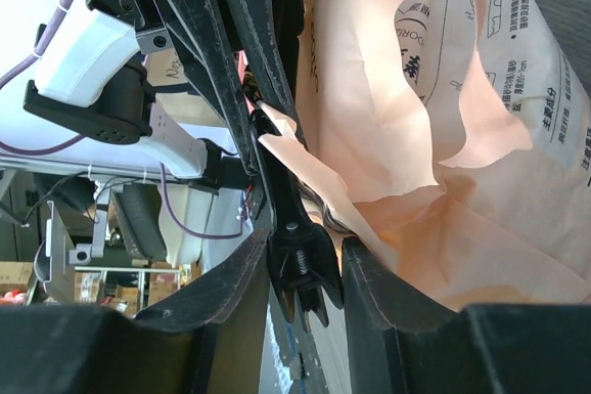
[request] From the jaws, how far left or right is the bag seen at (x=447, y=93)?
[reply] right by 2.3 inches
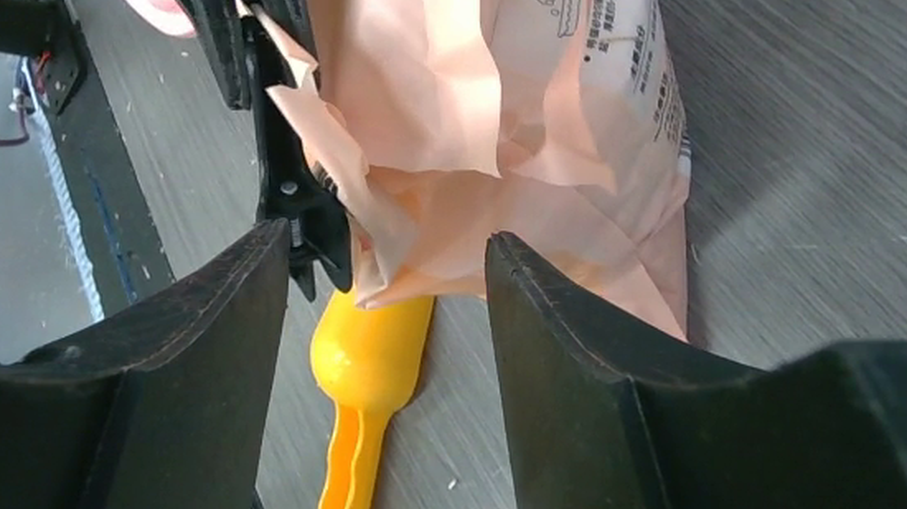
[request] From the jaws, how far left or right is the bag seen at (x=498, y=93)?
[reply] right by 1.0 inches
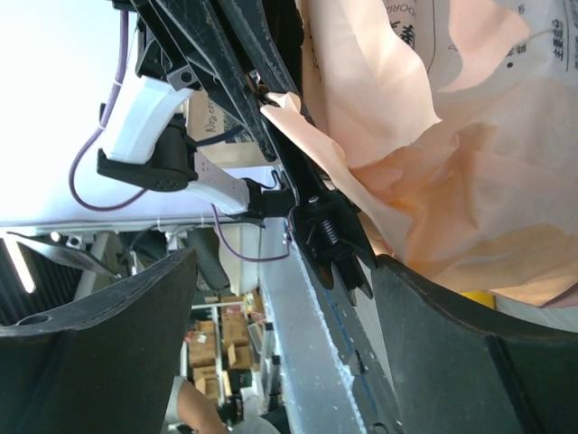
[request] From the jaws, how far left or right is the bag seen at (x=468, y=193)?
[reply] right by 2.9 inches
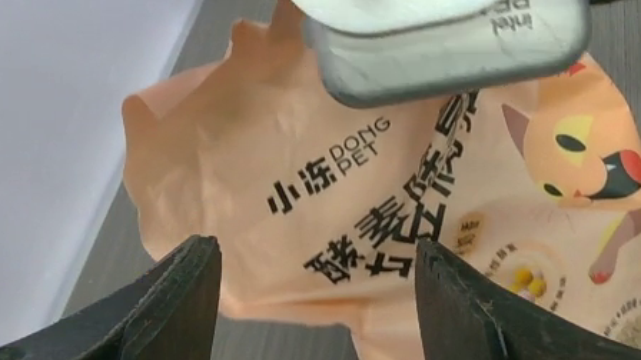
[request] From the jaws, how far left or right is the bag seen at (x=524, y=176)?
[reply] right by 3.6 inches
